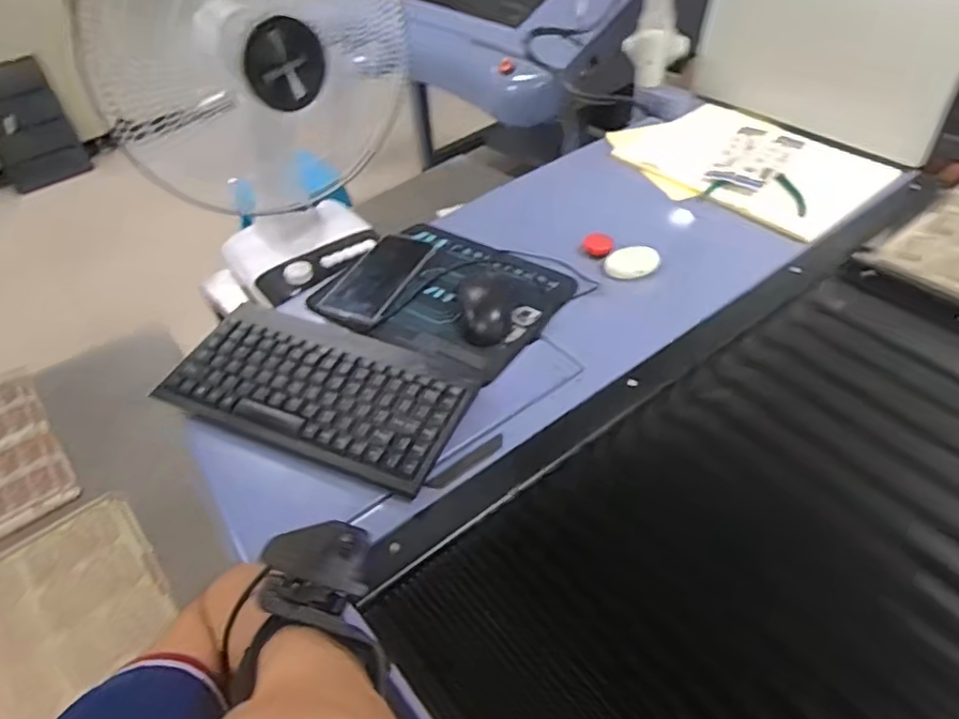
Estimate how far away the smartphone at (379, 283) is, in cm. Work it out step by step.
Edge pixels: (335, 321), (421, 241)
True size across the view ≈ 13.9 cm
Apparent size = √((421 - 335)² + (321 - 241)²) = 117 px
Focal length ≈ 650 px
Distance from the camera = focal length · true size / apparent size = 650 · 13.9 / 117 = 77.2 cm
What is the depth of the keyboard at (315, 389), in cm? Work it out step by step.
Edge pixels: (195, 346), (449, 441)
True size across the view ≈ 26.3 cm
Apparent size = √((449 - 195)² + (441 - 346)²) = 271 px
Distance from the camera = focal length · true size / apparent size = 650 · 26.3 / 271 = 63.1 cm
